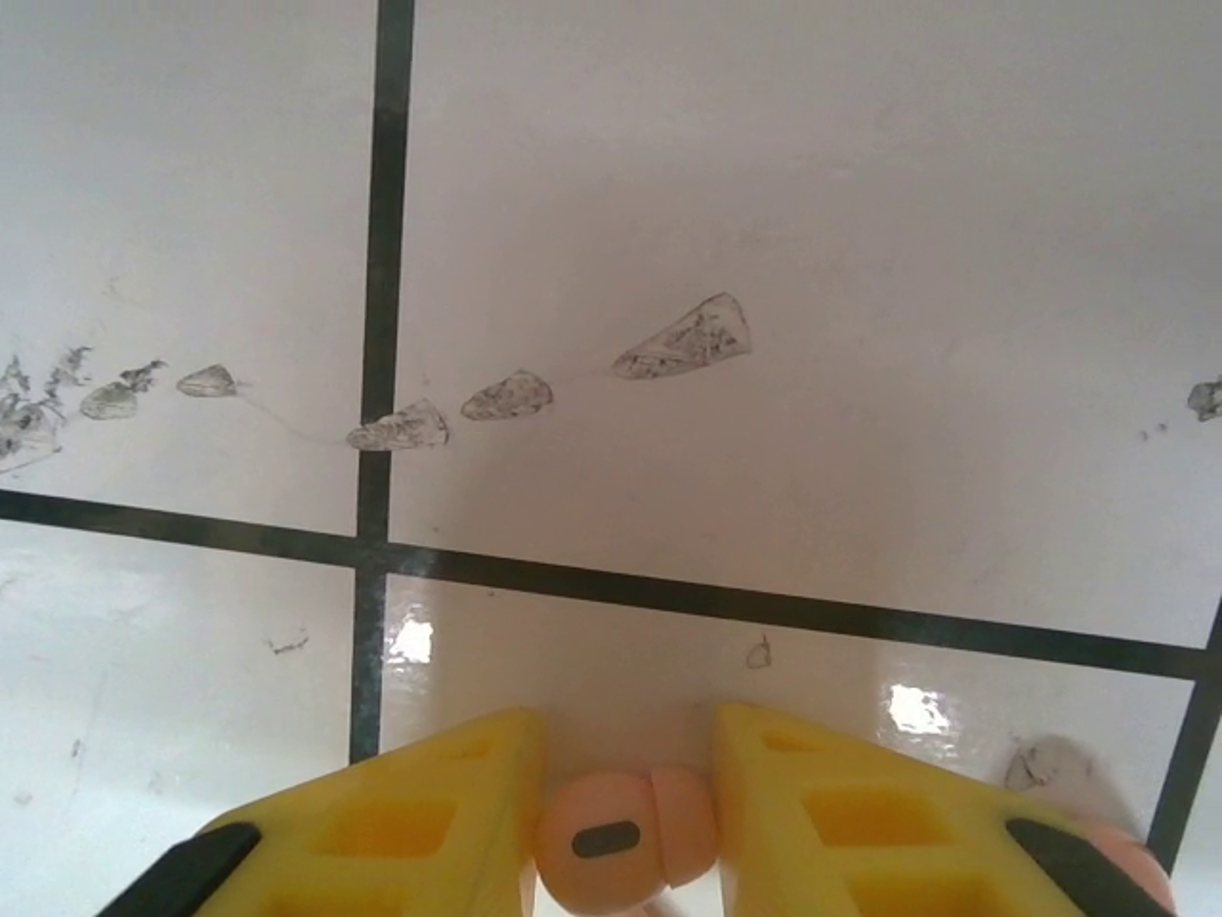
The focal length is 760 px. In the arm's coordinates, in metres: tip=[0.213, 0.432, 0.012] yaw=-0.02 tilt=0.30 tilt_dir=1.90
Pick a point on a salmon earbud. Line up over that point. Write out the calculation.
Salmon earbud: at (621, 835)
Where the gripper would land: (627, 744)
Offset right in the image ≈ 0.000 m
Offset up in the image ≈ -0.007 m
Image right, in the arm's axes = (cos(yaw), sin(yaw)) = (cos(-0.02), sin(-0.02)) = (1.000, -0.020)
Image up, in the arm's axes = (-sin(yaw), cos(yaw)) = (0.020, 1.000)
Move = offset right × image right + offset up × image up = 0.000 × (1.000, -0.020) + (-0.007) × (0.020, 1.000) = (0.000, -0.007) m
New position = tip + move = (0.213, 0.432) + (0.000, -0.007) = (0.213, 0.425) m
Distance to move = √(0.000² + (-0.007)²) = 0.007 m
Already lined up (within 0.02 m)? 0.007 < 0.02, so yes
